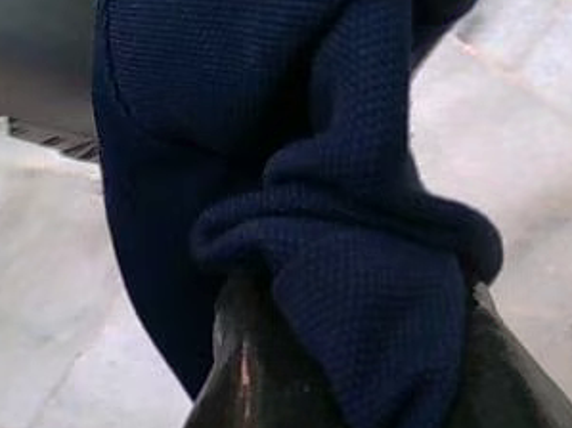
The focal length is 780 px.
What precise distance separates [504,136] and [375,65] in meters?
0.900

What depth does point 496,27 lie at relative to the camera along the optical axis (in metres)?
1.001

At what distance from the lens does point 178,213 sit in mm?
105

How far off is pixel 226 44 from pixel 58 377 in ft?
2.996

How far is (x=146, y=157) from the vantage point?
104 millimetres

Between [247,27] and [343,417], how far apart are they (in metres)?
0.045

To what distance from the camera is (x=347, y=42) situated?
77 mm

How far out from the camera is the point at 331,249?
69mm

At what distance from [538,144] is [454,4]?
0.885m

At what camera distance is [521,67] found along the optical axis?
96.8 cm

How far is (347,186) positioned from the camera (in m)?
0.073

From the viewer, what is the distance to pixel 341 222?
0.239ft

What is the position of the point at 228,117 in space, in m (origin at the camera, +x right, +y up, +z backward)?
(-0.007, 0.011, -0.092)

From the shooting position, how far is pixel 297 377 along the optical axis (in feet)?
0.206

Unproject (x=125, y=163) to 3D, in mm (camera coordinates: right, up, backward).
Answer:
(-22, 7, -106)

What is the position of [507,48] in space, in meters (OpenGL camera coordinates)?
(0.272, 0.201, -0.984)
